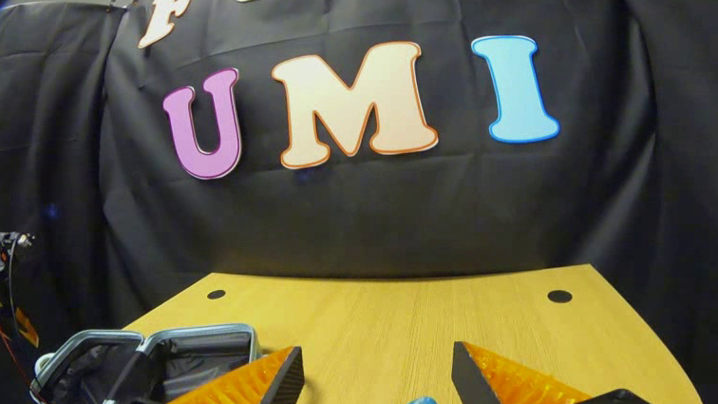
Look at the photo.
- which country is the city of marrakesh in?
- morocco
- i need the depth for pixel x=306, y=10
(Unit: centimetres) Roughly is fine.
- The camera is separated from pixel x=306, y=10 by 67 centimetres.
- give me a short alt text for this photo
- gripper over a wooden table, black cloth behind
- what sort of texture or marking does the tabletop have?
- it has a light, yellowish wood grain.
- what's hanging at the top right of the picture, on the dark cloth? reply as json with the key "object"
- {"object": "blue letter i"}
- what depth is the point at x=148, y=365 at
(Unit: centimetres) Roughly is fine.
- The camera sees the point at x=148, y=365 at a depth of 36 centimetres.
